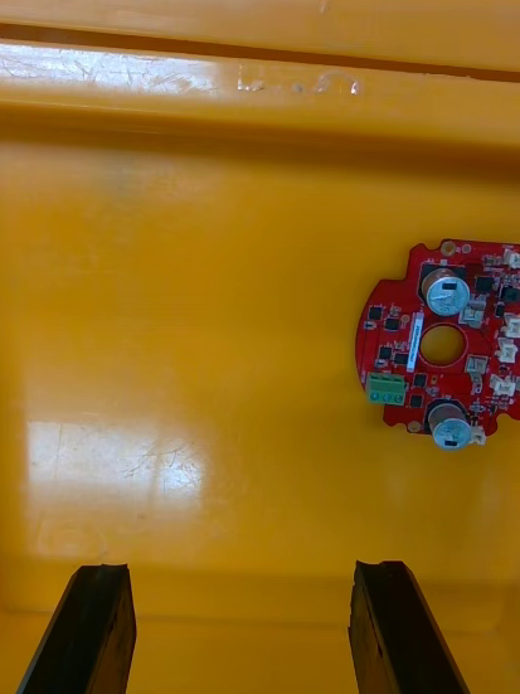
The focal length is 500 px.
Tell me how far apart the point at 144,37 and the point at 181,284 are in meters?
0.103

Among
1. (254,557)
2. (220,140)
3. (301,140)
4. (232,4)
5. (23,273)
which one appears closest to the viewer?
(232,4)

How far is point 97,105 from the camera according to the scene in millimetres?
130

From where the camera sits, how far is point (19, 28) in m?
0.122

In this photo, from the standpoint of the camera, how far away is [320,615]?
294 millimetres

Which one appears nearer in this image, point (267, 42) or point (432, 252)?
point (267, 42)

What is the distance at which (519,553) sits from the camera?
0.278 m

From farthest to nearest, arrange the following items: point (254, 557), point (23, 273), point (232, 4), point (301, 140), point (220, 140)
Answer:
point (254, 557), point (23, 273), point (220, 140), point (301, 140), point (232, 4)

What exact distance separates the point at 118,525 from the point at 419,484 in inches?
6.32

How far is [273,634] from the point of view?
0.292m

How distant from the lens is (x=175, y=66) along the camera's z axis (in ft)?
0.413

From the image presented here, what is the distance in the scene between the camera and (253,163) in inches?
7.62

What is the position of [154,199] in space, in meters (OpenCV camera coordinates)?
(-0.043, -0.059, 0.198)

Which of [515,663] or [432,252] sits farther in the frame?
[515,663]

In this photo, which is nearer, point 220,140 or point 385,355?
point 220,140

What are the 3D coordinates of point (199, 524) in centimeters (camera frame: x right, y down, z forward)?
(-3.2, 9.5, 26.5)

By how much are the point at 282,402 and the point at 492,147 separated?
0.138 m

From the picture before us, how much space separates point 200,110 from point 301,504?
0.652 ft

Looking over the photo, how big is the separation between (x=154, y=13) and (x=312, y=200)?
0.095 metres

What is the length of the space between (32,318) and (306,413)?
0.133 metres

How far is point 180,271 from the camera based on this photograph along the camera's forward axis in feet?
0.689

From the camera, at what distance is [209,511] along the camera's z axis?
0.262 meters

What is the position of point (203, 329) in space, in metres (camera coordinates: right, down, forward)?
(-0.025, -0.008, 0.221)
